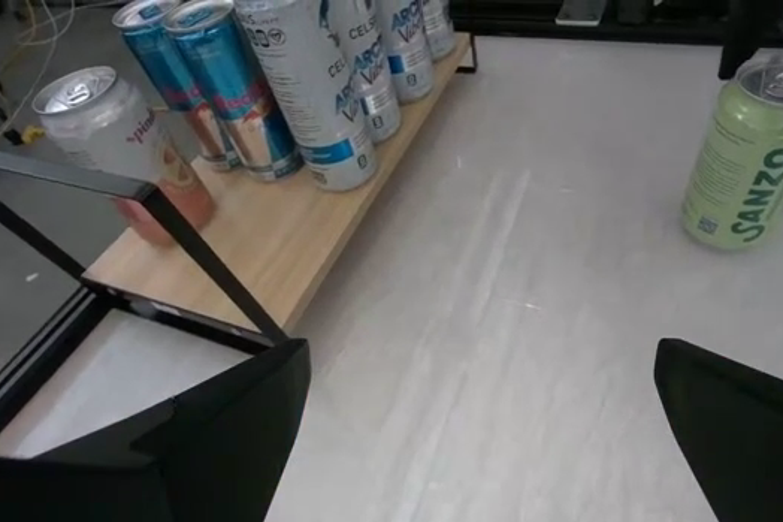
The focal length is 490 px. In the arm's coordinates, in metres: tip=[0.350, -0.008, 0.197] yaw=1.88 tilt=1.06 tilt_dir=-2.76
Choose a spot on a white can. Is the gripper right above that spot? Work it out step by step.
White can: at (371, 74)
Where the gripper would land: below the picture
Offset right in the picture: about -0.070 m
Offset up in the picture: about 0.305 m
Picture right, in the arm's axes = (cos(yaw), sin(yaw)) = (cos(1.88), sin(1.88)) = (-0.304, 0.953)
Picture up, in the arm's axes = (-sin(yaw), cos(yaw)) = (-0.953, -0.304)
Move = offset right * picture right + offset up * picture up = -0.070 * (-0.304, 0.953) + 0.305 * (-0.953, -0.304) = (-0.269, -0.159) m
Goal = tip + move = (0.350, -0.008) + (-0.269, -0.159) = (0.081, -0.167) m
Distance to move = sqrt((-0.269)^2 + (-0.159)^2) = 0.312 m
Lined up (within 0.02 m)? 0.312 >= 0.02, so no
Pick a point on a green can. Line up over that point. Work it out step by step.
Green can: at (755, 156)
Where the gripper would land: below the picture
Offset right in the picture: about 0.170 m
Offset up in the picture: about 0.182 m
Picture right, in the arm's axes = (cos(yaw), sin(yaw)) = (cos(1.88), sin(1.88)) = (-0.304, 0.953)
Picture up, in the arm's axes = (-sin(yaw), cos(yaw)) = (-0.953, -0.304)
Move = offset right * picture right + offset up * picture up = 0.170 * (-0.304, 0.953) + 0.182 * (-0.953, -0.304) = (-0.225, 0.107) m
Goal = tip + move = (0.350, -0.008) + (-0.225, 0.107) = (0.125, 0.099) m
Distance to move = sqrt((-0.225)^2 + 0.107^2) = 0.249 m
Lined up before the move (within 0.02 m)? 0.249 >= 0.02, so no
